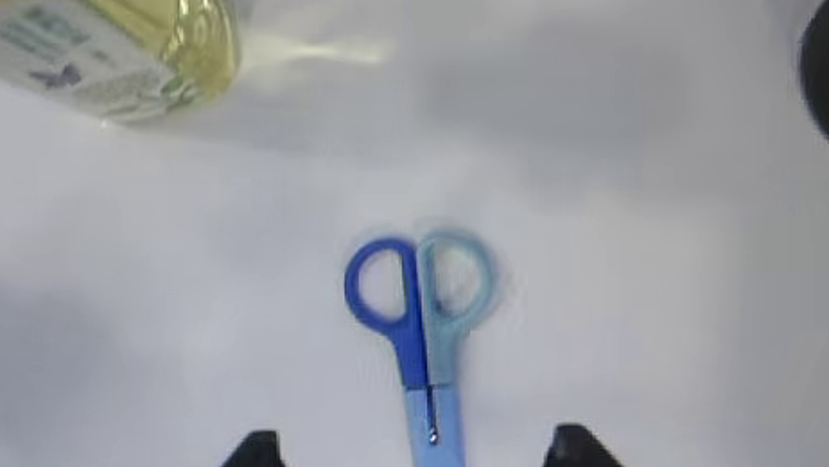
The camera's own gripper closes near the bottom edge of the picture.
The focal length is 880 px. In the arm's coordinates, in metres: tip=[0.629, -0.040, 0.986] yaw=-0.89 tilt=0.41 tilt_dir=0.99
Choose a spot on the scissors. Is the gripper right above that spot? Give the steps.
Scissors: pixel (429, 392)
Going straight down, the gripper lands at: (467, 318)
Gap right in the picture: about -0.013 m
Gap up in the picture: about -0.026 m
Picture right, in the arm's axes = (cos(yaw), sin(yaw)) = (cos(-0.89), sin(-0.89)) = (0.629, -0.777)
Picture up, in the arm's axes = (-sin(yaw), cos(yaw)) = (0.777, 0.629)
Move = gap right * picture right + gap up * picture up = -0.013 * (0.629, -0.777) + (-0.026) * (0.777, 0.629) = (-0.028, -0.006) m
New position = tip + move = (0.629, -0.040) + (-0.028, -0.006) = (0.601, -0.046) m
Length of the move = sqrt((-0.028)^2 + (-0.006)^2) = 0.029 m
Lined up (within 0.02 m)? 0.029 >= 0.02, so no
